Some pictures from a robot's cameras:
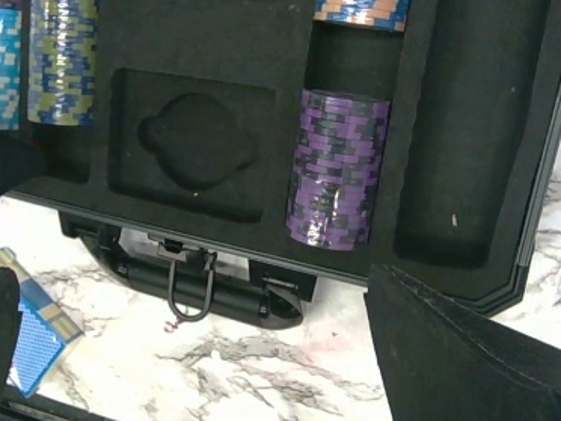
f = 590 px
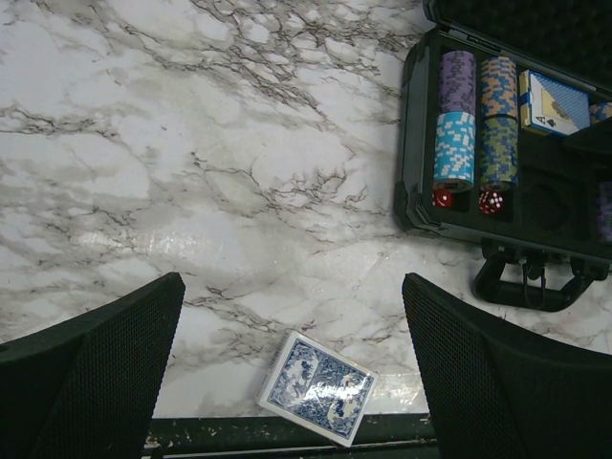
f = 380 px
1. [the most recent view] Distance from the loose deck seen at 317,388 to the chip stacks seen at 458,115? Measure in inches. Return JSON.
{"estimate_in": 10.9}
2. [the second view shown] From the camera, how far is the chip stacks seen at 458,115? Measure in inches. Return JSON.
{"estimate_in": 13.7}
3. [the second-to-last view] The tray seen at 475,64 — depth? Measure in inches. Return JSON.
{"estimate_in": 10.7}
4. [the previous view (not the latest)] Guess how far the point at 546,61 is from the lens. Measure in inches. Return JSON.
{"estimate_in": 9.6}
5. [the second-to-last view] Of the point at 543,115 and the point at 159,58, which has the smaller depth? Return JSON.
{"estimate": "point at 543,115"}
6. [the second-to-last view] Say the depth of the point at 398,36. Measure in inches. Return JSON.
{"estimate_in": 10.8}
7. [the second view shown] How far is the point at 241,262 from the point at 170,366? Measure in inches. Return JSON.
{"estimate_in": 4.0}
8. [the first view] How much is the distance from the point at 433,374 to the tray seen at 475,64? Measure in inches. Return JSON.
{"estimate_in": 7.8}
